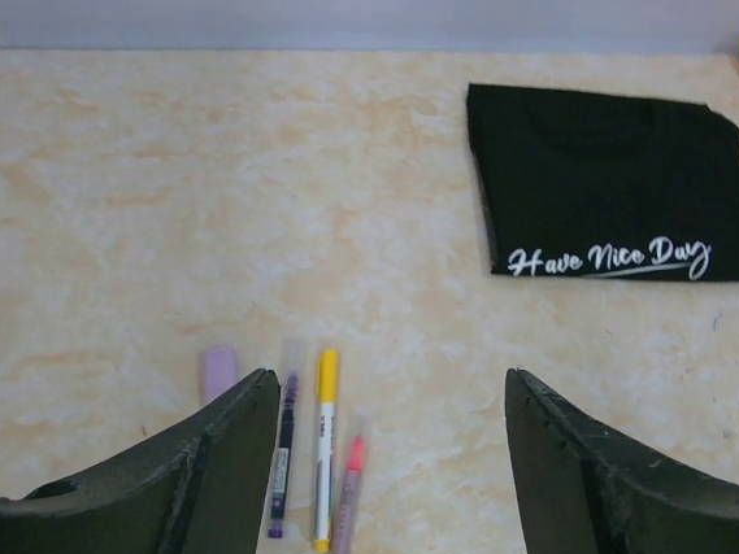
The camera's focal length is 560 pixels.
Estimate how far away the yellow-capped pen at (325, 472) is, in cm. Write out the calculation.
True size ≈ 13.9 cm
Opposite edges: (324, 550), (328, 349)
Apparent size = sqrt((328 - 324)^2 + (550 - 349)^2) = 201 px
Depth = focal length * true size / apparent size = 560 * 13.9 / 201 = 38.7 cm
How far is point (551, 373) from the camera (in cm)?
44.7
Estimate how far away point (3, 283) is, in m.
0.426
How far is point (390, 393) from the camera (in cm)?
42.3
